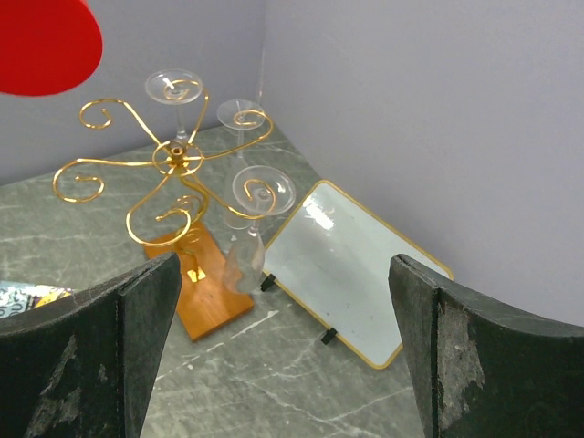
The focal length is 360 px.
### Judging by depth only, is the point at (x=47, y=133) nearer to the viewer than the point at (x=537, y=39)?
a) No
b) Yes
a)

### Taking 100 cm as the threshold, is the point at (x=392, y=128) beyond it from the camera?
a) Yes
b) No
b)

### Estimate the true distance between the point at (x=260, y=73) and the point at (x=537, y=39).
a) 239.0 cm
b) 66.4 cm
c) 155.9 cm
d) 101.7 cm
b)

### How far is the point at (x=505, y=99) from me, looking through this camera?
a) 26.6 cm
b) 46.2 cm
b)

### Guess how far the point at (x=529, y=42) is from the lens.
a) 24.5 cm
b) 41.8 cm
c) 71.4 cm
b)

### Need the farther of the point at (x=260, y=73) and the point at (x=7, y=131) from the camera.
a) the point at (x=7, y=131)
b) the point at (x=260, y=73)
b)

### Say how far the point at (x=47, y=133) is from the point at (x=392, y=128).
a) 113.8 cm
b) 41.6 cm
c) 25.2 cm
d) 68.8 cm
d)

